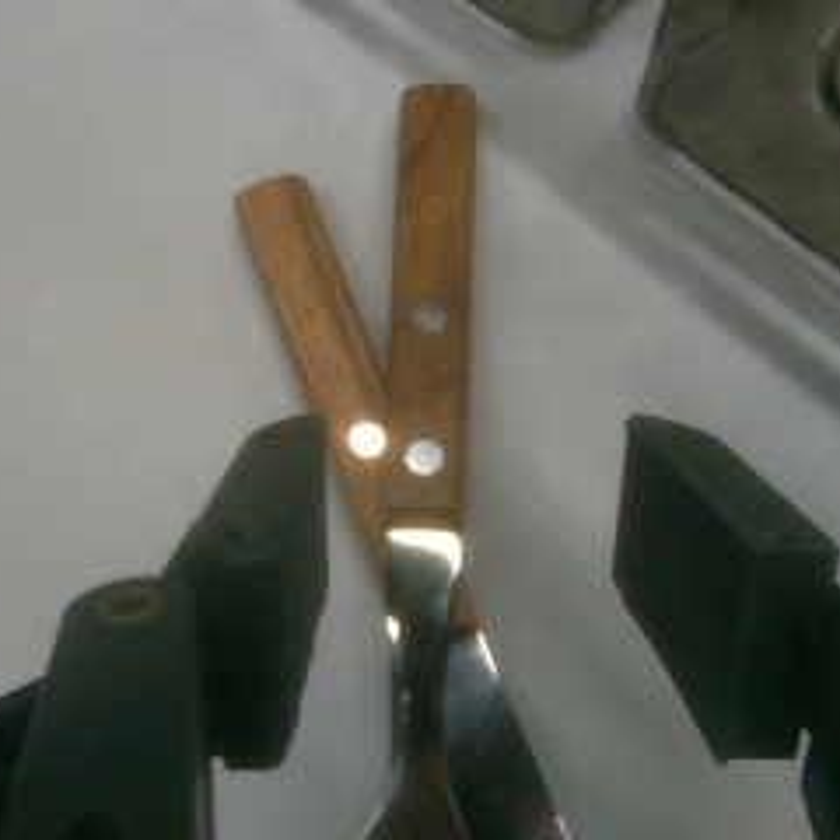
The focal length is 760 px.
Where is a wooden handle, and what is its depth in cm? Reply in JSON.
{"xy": [439, 113], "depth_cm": 16.2}
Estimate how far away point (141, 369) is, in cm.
15.5
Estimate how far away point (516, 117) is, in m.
0.169
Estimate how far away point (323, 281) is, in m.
0.148
